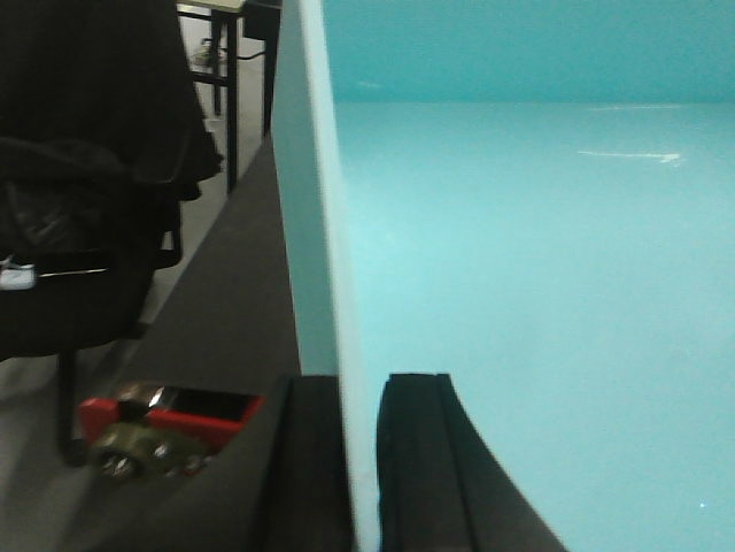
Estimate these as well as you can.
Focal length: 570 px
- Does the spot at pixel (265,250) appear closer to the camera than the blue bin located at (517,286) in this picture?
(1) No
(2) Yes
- (1) No
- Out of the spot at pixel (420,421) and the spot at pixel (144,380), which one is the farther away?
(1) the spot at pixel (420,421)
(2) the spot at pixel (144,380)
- (2) the spot at pixel (144,380)
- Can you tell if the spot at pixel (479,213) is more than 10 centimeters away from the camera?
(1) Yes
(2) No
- (1) Yes
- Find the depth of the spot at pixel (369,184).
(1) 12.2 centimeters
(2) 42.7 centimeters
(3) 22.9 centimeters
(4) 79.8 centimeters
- (3) 22.9 centimeters
